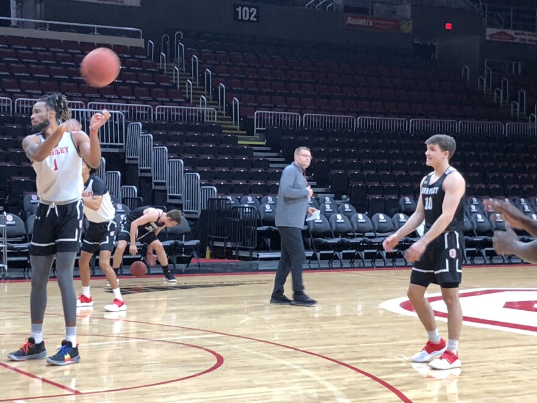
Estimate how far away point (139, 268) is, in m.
10.438
